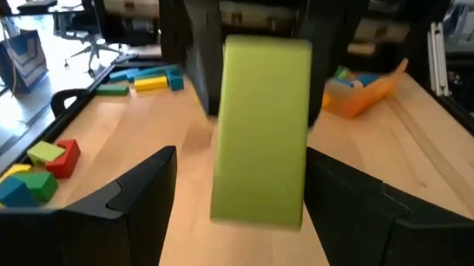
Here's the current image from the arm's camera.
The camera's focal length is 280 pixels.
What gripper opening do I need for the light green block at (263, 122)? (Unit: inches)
Roughly 1.1 inches.
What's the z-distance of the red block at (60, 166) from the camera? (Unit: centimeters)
Approximately 42.0 centimeters.
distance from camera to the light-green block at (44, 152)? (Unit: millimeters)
443 millimeters from the camera.
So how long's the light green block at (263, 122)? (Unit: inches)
I'd guess 2.4 inches.
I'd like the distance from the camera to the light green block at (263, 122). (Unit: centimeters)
Around 9.2 centimeters.
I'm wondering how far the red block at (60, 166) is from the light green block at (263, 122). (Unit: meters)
My estimate is 0.412 meters.
